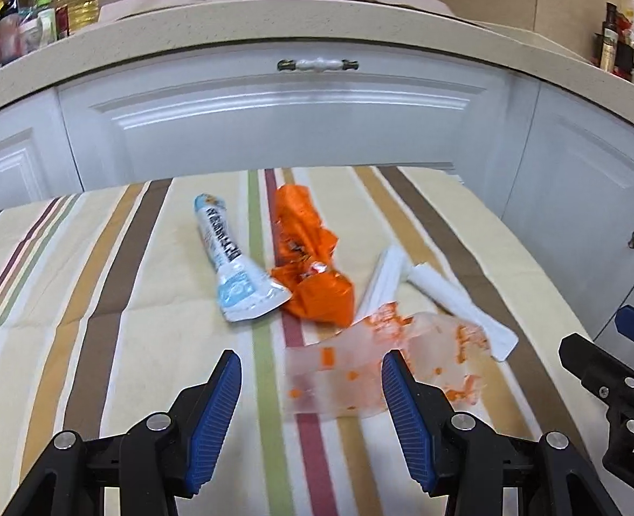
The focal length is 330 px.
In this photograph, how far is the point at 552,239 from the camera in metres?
0.52

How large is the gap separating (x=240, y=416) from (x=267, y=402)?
0.02 m

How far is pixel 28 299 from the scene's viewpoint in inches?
8.34

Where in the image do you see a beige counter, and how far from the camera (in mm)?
(257, 18), 350 mm

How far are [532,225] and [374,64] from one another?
43.4 cm

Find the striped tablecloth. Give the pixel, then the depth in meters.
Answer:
[41,305], 0.209 meters

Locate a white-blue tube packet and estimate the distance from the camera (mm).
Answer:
(231,262), 220 mm

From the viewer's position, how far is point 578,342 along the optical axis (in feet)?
0.37

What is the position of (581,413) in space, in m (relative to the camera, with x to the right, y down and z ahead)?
(0.176, 0.099, 0.149)

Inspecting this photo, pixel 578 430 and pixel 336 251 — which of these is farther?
pixel 336 251

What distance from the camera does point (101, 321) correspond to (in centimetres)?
20.3

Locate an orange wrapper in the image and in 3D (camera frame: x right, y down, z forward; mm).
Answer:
[311,262], at (-3, 3, 192)

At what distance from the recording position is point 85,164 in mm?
416

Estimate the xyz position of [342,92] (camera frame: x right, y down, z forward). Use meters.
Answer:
(0.040, -0.257, 0.469)

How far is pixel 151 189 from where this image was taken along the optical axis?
35.8 cm

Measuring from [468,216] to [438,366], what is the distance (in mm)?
224

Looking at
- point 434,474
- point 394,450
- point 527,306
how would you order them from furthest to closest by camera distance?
point 527,306 > point 394,450 > point 434,474

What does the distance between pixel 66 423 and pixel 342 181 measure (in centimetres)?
35.0

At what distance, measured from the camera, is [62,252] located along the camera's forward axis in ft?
0.86

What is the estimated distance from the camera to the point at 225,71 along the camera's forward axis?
1.307 ft

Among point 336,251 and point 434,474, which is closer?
point 434,474
